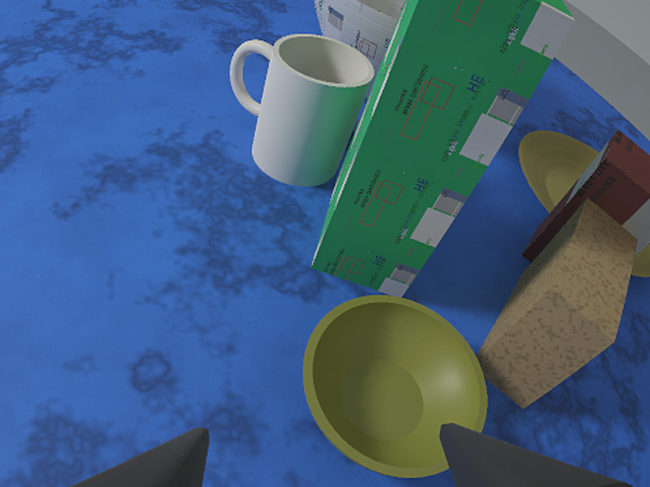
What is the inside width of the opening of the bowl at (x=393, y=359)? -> 9.7 cm
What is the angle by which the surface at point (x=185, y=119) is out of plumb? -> 90 degrees
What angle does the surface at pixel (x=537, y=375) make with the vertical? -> 0 degrees
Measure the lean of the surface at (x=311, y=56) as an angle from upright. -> 0 degrees
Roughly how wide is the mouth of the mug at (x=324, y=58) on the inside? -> 6.4 cm
